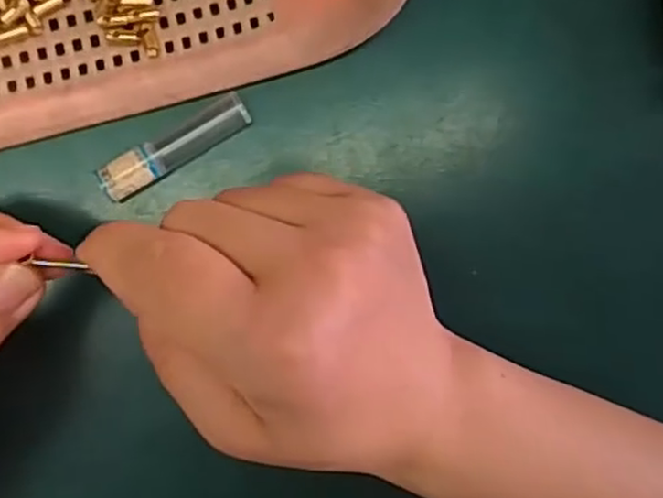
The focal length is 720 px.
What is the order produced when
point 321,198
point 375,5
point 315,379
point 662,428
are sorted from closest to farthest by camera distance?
point 315,379 → point 321,198 → point 375,5 → point 662,428

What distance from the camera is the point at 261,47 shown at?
9.60 inches

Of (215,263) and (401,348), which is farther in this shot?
(401,348)

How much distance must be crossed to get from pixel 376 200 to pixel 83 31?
0.12m

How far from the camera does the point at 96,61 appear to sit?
0.804ft

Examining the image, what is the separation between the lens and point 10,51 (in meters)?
0.24

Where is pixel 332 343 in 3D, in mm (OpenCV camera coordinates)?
(0, 23, 171)

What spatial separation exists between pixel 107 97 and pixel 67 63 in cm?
1.8

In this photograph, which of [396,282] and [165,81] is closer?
[396,282]

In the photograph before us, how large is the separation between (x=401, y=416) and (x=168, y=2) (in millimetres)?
158

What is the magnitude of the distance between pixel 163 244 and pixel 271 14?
10.8 centimetres

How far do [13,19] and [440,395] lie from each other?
0.18 metres

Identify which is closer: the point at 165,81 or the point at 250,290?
the point at 250,290

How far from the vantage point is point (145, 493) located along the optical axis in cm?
28.0

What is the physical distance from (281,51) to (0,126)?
9.7 cm

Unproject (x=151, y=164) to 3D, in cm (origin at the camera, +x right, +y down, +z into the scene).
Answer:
(-6.1, -2.9, 24.5)

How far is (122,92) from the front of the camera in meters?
0.24

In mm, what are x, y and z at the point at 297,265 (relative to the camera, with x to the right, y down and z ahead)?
(-8, 4, 171)

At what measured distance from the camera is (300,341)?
0.16 metres

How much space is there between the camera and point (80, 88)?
0.795ft

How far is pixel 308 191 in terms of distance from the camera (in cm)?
20.2

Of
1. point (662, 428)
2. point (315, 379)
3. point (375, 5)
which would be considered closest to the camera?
point (315, 379)

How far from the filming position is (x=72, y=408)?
0.878ft
